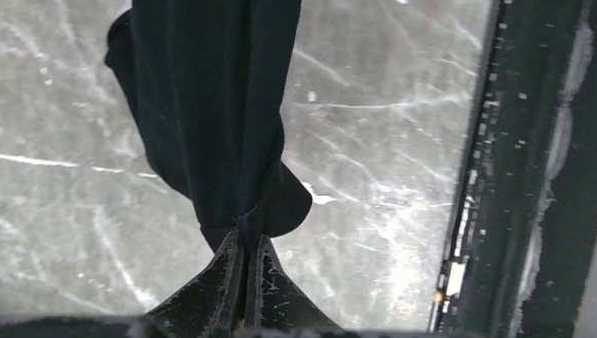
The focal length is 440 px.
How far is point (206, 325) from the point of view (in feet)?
0.24

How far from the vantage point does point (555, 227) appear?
1.266 feet

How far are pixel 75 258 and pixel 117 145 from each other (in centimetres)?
11.2

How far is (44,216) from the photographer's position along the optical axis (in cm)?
37.8

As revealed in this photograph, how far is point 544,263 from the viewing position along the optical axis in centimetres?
38.9

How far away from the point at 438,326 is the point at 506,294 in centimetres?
6.6

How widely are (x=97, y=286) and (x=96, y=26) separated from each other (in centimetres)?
22.9

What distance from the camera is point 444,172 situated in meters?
0.38

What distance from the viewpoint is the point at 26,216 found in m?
0.38

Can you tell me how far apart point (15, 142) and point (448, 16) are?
1.262ft

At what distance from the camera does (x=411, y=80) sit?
0.38 metres

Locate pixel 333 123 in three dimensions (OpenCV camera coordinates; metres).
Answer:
(0.029, -0.038, 0.377)

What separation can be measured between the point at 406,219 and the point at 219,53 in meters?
0.26

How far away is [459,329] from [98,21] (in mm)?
415

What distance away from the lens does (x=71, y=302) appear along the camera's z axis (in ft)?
1.27

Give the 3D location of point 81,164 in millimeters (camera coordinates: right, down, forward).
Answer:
(-192, -4, 374)

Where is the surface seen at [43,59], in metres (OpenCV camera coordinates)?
(-0.219, -0.094, 0.364)

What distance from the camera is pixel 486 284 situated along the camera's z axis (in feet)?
1.29
